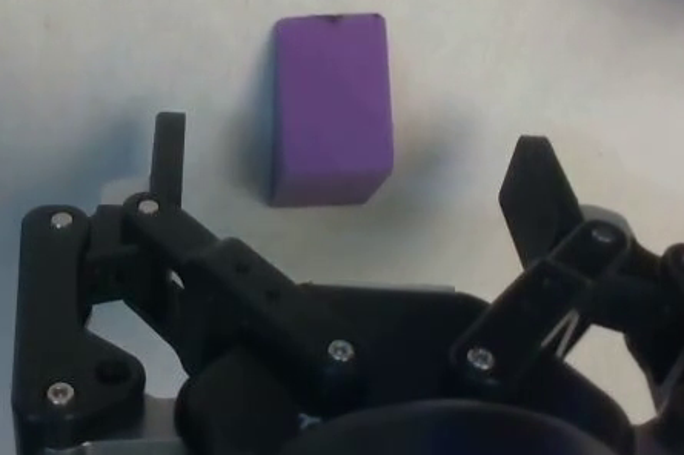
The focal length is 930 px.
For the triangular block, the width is 29 mm.
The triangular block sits 236 mm from the camera.
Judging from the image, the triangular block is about 52 mm long.
